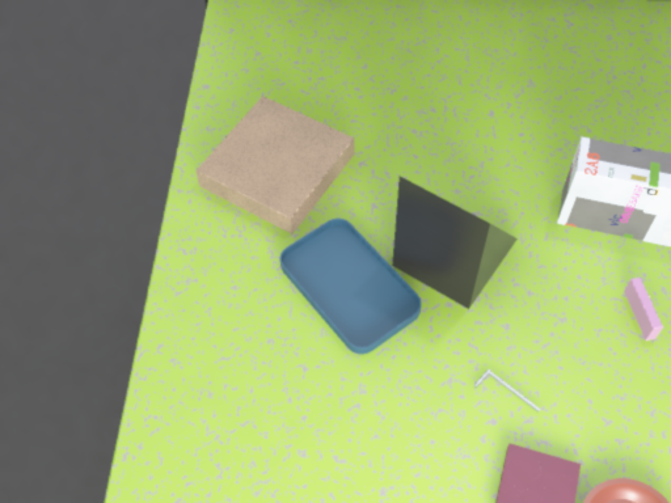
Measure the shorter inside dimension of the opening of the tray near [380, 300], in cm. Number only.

8.3

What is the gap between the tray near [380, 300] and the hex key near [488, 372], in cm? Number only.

8.4

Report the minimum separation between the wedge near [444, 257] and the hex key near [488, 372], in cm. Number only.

6.6

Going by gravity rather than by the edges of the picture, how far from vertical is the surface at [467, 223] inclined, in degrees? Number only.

0

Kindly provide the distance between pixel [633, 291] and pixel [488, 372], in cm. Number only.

16.6

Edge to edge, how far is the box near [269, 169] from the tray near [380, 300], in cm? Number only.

1.6

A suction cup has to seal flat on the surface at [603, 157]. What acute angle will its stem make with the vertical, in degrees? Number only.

0

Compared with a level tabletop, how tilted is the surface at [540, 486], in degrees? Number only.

0

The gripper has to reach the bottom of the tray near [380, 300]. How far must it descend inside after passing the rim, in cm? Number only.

1.1

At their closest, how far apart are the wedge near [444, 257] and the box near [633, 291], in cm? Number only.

11.7

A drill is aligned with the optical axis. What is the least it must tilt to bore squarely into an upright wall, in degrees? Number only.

57

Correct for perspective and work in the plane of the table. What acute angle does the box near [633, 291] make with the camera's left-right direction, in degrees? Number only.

79

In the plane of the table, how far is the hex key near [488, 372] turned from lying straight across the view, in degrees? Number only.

42

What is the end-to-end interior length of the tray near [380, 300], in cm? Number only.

13.7

